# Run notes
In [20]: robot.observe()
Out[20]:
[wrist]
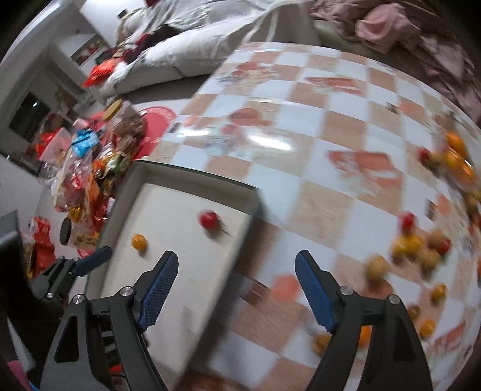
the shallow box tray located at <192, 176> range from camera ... 227 mm
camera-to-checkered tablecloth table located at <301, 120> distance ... 233 mm
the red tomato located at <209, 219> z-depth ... 205 mm
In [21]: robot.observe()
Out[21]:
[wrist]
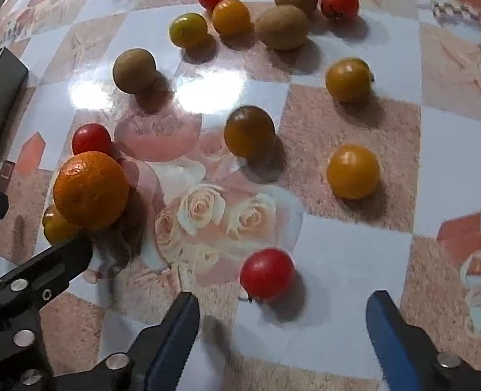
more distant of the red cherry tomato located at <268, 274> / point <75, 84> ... point <75, 84>
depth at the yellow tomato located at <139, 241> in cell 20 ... 221 mm
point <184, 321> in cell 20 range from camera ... 183 mm
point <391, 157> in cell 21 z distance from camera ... 129 mm
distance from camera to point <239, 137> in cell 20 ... 254 mm
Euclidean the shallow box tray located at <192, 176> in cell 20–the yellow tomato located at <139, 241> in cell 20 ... 114 mm
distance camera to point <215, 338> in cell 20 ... 172 mm
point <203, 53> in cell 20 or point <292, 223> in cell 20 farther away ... point <203, 53> in cell 20
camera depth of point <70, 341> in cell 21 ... 143 mm
